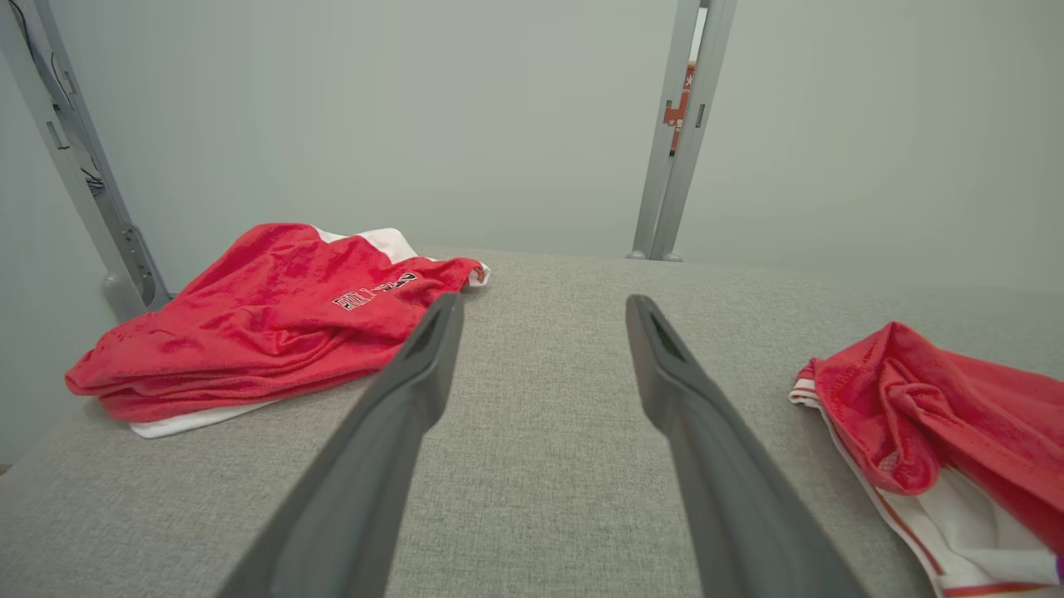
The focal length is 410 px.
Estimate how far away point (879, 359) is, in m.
0.22
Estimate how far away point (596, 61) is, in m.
0.60
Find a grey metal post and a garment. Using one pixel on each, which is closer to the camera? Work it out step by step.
Grey metal post: pixel (715, 27), depth ≈ 57.8 cm
Garment: pixel (943, 420), depth ≈ 18.3 cm
Comparison: 18.3 < 57.8
Closer: garment
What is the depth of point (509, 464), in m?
0.21
